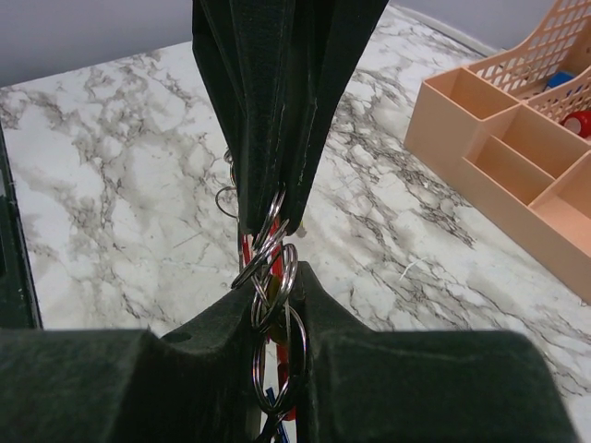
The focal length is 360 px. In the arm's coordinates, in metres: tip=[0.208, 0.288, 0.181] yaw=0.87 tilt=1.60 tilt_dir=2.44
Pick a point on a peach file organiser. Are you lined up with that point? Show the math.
Peach file organiser: at (485, 128)
Going straight down, the gripper lands at: (280, 267)
Error right in the image ~ 0.200 m
Error up in the image ~ 0.219 m
Image right, in the arm's axes = (cos(yaw), sin(yaw)) = (cos(0.87), sin(0.87)) = (0.645, 0.764)
Image up, in the arm's axes = (-sin(yaw), cos(yaw)) = (-0.764, 0.645)
Move = error right * image right + error up * image up = 0.200 * (0.645, 0.764) + 0.219 * (-0.764, 0.645) = (-0.038, 0.294) m
Target = tip + move = (0.208, 0.288) + (-0.038, 0.294) = (0.170, 0.582) m
Distance to move = sqrt((-0.038)**2 + 0.294**2) = 0.296 m
Lined up (within 0.02 m)? 0.296 >= 0.02, so no
